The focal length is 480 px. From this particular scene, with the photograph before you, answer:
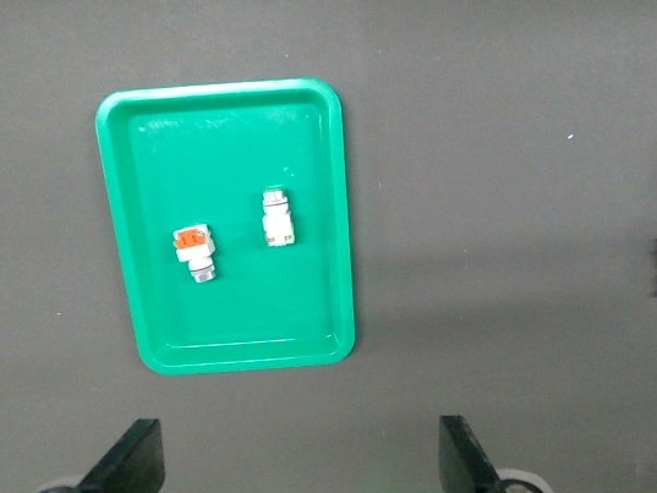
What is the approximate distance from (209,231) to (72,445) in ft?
1.179

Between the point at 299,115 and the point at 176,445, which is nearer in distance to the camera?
the point at 299,115

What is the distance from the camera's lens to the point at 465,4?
51.7cm

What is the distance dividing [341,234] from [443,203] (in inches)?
5.06

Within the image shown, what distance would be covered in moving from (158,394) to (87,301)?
0.149 meters

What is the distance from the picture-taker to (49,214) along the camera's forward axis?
55.9cm

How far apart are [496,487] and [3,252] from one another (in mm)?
632

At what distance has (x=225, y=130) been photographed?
540 mm

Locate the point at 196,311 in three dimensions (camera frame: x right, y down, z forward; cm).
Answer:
(-16.4, 8.1, 58.7)

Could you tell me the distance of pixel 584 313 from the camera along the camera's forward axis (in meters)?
0.596

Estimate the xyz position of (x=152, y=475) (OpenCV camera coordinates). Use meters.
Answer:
(-0.054, 0.070, 0.141)

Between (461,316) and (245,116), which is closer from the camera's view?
(245,116)

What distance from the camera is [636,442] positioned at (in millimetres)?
638

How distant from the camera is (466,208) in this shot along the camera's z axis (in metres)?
0.565

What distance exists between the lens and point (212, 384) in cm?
61.0

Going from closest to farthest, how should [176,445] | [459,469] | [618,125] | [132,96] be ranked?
[459,469], [132,96], [618,125], [176,445]

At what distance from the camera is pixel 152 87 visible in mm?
531

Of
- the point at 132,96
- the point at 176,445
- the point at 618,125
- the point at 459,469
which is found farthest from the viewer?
the point at 176,445

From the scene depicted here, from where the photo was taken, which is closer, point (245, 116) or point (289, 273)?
point (245, 116)

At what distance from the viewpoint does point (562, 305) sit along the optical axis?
1.945 ft

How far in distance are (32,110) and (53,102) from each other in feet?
0.085

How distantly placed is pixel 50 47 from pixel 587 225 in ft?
2.116

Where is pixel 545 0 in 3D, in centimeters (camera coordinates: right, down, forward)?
(23.3, -26.4, 51.7)
